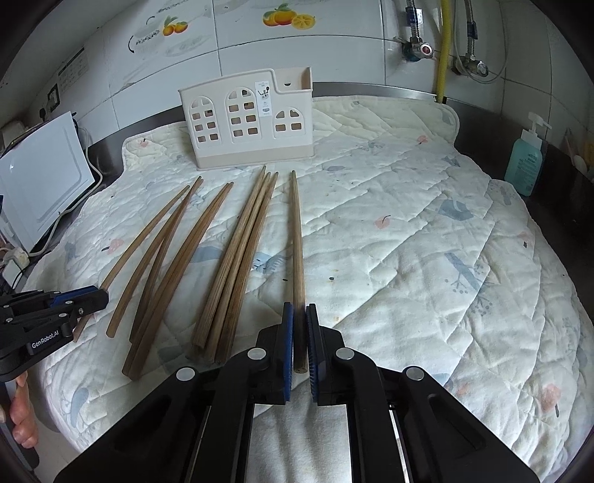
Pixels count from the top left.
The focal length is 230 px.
Depth difference? the spot at pixel x=333, y=141 vs. the spot at pixel x=488, y=230. Reply in plain English.
Answer: The depth of the spot at pixel x=333, y=141 minus the depth of the spot at pixel x=488, y=230 comes out to 19.8 cm.
What's the distance from my viewpoint to the spot at pixel x=120, y=385? Reply in plain English.
Answer: The depth of the spot at pixel x=120, y=385 is 10.1 cm.
Say the depth of the spot at pixel x=295, y=294. Reply in plain English.
Answer: The camera's distance to the spot at pixel x=295, y=294 comes out to 14.1 cm.
Is the spot at pixel x=249, y=301 nearer to the point the photo was taken from than the spot at pixel x=257, y=71? Yes or no?
Answer: yes
Distance, the spot at pixel x=257, y=71 to the spot at pixel x=318, y=381? Reply in plain English.
Answer: A straight line from the spot at pixel x=257, y=71 to the spot at pixel x=318, y=381 would be 32.2 cm long.
Camera-to-spot at pixel x=318, y=381 range? Reply in plain English.
Answer: Relative to the camera, the spot at pixel x=318, y=381 sits at a depth of 6.6 cm.
